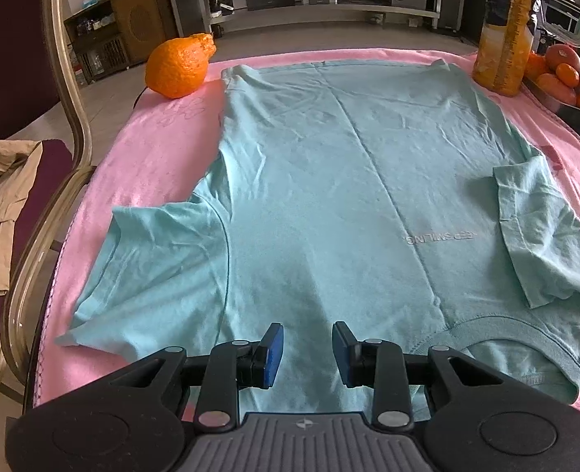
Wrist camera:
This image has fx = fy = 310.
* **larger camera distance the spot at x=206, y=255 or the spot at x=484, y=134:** spot at x=484, y=134
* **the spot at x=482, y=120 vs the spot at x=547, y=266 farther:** spot at x=482, y=120
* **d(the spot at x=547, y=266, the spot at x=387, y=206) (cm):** 14
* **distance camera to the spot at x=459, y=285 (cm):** 19
